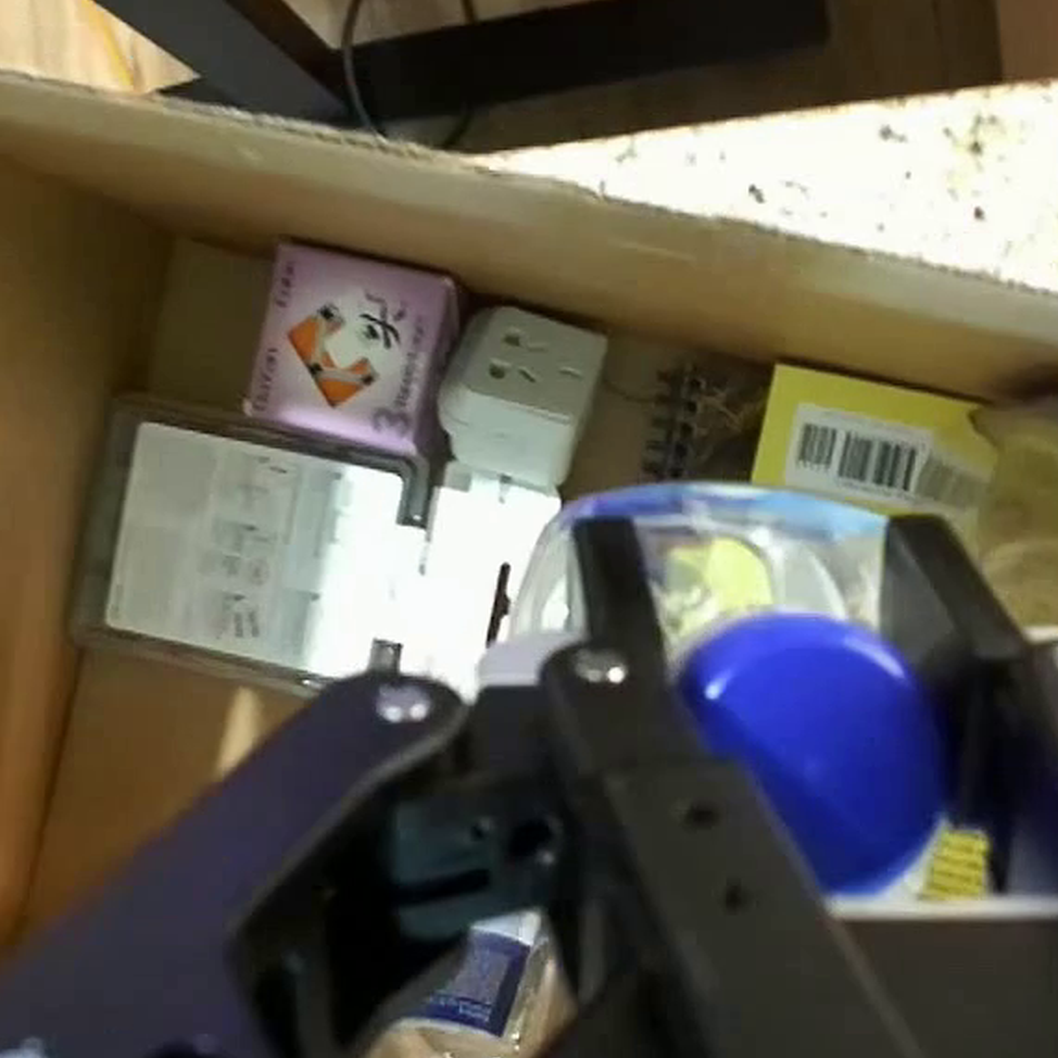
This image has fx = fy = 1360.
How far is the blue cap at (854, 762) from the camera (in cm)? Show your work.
Actual size ≈ 2.9 cm
Edges: (740, 621), (923, 847)
Apparent size = √((923 - 740)² + (847 - 621)²) = 291 px
Depth = focal length · actual size / apparent size = 1360 · 2.9 / 291 = 13.6 cm
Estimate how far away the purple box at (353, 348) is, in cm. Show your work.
Actual size ≈ 6.2 cm
Edges: (264, 329), (443, 369)
Apparent size = √((443 - 264)² + (369 - 329)²) = 183 px
Depth = focal length · actual size / apparent size = 1360 · 6.2 / 183 = 46.1 cm
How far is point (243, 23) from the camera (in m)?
0.965
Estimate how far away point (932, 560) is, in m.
0.157
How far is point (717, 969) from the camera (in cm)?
8.3
